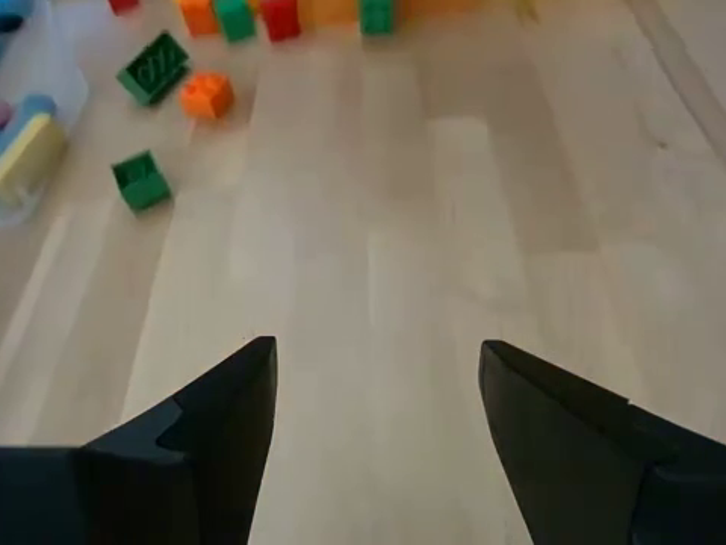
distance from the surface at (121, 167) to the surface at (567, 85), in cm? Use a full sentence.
distance from the surface at (121, 167) to the surface at (567, 85) is roughly 34.8 centimetres

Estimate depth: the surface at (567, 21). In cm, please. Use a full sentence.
The estimated depth of the surface at (567, 21) from the camera is 44.6 centimetres.

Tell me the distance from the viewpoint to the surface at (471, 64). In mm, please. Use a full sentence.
The range from the camera to the surface at (471, 64) is 422 millimetres.

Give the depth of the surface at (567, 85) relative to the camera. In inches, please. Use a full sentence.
Looking through the camera, the surface at (567, 85) is about 15.7 inches away.

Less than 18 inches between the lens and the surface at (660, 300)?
yes

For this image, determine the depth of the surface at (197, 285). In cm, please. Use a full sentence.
Looking through the camera, the surface at (197, 285) is about 31.0 centimetres away.

